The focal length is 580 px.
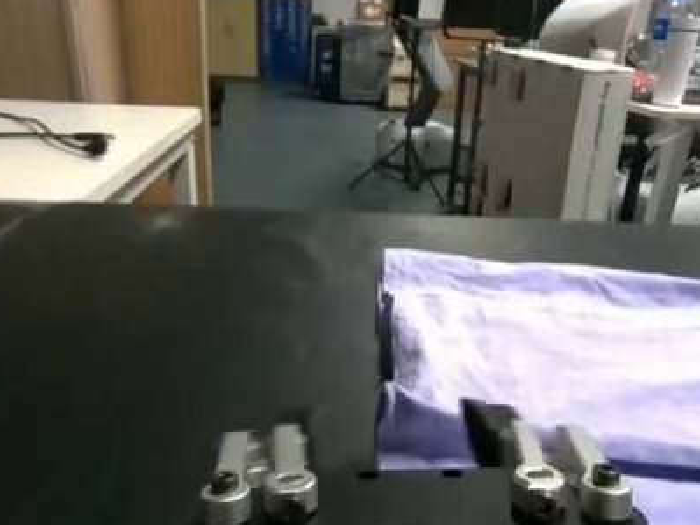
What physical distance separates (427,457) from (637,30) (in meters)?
2.413

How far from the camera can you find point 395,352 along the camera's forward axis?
32.6 centimetres

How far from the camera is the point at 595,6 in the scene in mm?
2377

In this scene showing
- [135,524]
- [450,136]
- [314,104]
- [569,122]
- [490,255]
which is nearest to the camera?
[135,524]

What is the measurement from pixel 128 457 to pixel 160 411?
32mm

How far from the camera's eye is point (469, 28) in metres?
2.078

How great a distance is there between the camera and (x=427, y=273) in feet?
1.362

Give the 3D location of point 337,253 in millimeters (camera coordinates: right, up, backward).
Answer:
(-9, 7, -466)

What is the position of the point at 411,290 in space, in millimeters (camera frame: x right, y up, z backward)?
(42, -19, -391)

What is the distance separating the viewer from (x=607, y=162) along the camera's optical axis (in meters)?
1.246

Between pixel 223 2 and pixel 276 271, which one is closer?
pixel 276 271

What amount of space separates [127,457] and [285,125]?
4.867 m

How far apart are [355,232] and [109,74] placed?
170.6 cm

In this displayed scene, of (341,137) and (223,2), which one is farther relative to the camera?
(223,2)

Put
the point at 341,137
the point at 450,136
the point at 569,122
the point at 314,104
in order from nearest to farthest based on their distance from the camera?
1. the point at 569,122
2. the point at 450,136
3. the point at 341,137
4. the point at 314,104

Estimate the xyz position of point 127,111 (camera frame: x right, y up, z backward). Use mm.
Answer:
(-392, 265, -1039)

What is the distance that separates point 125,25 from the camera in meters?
2.047

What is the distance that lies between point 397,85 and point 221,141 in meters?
2.200

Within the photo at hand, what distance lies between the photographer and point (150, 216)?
529mm

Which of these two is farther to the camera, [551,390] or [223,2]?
[223,2]

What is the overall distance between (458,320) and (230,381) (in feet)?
0.474

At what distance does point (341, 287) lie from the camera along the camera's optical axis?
414 millimetres

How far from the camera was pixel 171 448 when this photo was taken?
0.259 m
